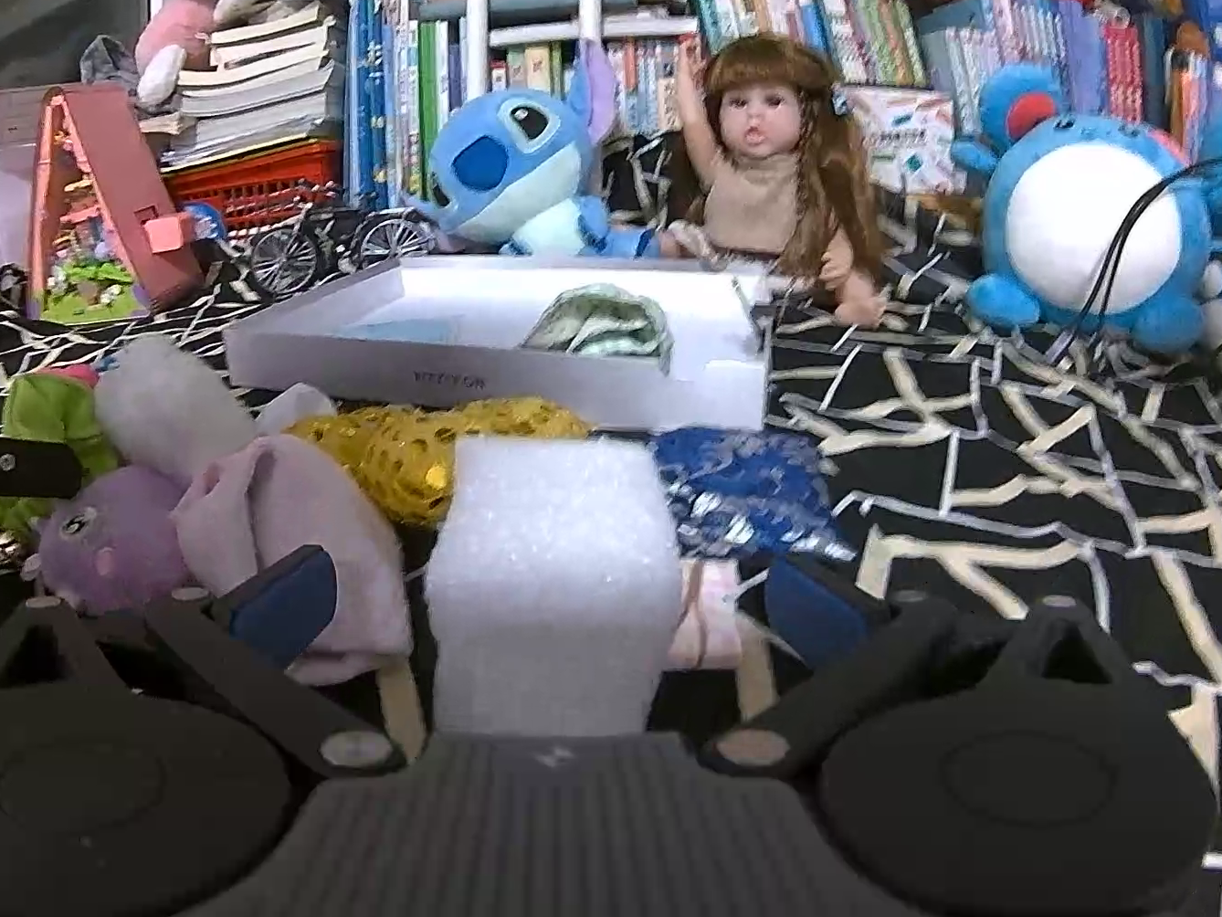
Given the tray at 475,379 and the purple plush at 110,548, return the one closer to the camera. the purple plush
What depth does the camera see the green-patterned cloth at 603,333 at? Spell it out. three hundred six millimetres
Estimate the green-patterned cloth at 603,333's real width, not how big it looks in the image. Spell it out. thirty-four millimetres
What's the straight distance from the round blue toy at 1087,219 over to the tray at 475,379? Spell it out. four hundred thirty-two millimetres
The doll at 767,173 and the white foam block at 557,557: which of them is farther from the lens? the doll
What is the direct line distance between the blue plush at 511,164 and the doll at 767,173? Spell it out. one hundred ninety-nine millimetres
